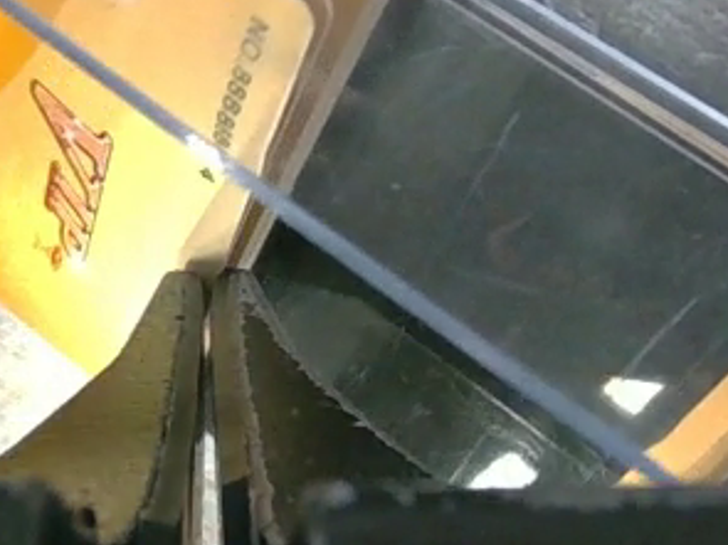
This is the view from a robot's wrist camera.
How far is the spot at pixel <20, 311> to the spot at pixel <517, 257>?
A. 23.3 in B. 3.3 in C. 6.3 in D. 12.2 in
B

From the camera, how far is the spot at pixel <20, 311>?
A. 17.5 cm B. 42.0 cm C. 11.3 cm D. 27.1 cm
A

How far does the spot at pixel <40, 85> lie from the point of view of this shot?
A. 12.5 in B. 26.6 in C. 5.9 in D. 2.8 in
C

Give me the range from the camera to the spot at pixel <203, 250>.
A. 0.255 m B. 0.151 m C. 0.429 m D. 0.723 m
B

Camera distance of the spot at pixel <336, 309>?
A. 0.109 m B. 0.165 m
B

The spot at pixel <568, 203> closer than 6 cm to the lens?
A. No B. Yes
A

